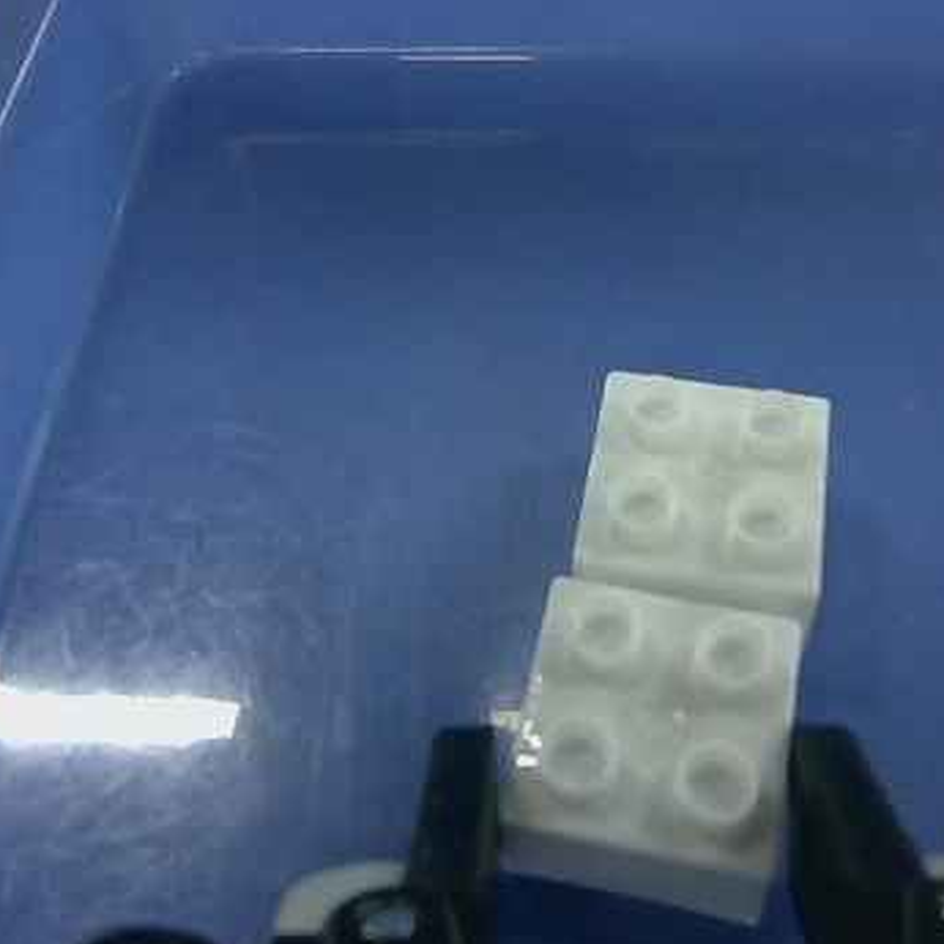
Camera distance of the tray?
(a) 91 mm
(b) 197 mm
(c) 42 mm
(b) 197 mm
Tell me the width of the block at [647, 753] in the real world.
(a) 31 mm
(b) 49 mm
(a) 31 mm
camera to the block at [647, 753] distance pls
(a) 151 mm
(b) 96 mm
(a) 151 mm
